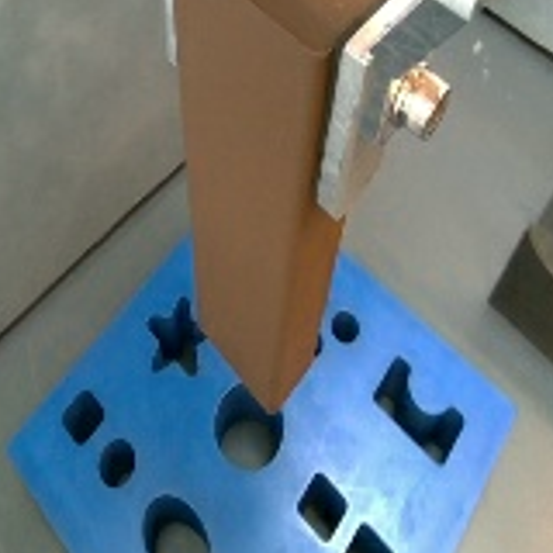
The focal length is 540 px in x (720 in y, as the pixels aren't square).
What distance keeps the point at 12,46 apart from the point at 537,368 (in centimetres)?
43.8

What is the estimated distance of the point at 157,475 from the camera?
335 mm

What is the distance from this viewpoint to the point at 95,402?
1.187ft

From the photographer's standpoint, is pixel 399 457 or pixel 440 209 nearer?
pixel 399 457

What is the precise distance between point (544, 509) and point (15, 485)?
1.190ft

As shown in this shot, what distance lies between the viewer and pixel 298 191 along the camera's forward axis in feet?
0.45

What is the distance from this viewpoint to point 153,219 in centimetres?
47.0

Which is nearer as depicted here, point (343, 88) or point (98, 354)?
point (343, 88)

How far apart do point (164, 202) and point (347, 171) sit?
1.220 ft

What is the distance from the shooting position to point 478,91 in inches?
21.50

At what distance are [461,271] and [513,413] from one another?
4.77 inches

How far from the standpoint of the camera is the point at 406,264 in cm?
46.3

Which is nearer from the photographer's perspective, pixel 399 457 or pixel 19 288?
pixel 399 457

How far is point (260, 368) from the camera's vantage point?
0.21 metres

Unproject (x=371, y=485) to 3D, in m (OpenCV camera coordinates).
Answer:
(0.056, 0.094, 0.339)

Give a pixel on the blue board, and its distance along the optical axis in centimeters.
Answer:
(70, 430), 35.5 centimeters

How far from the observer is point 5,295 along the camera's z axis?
16.22 inches

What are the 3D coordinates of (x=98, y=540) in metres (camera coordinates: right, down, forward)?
(-0.104, 0.115, 0.317)
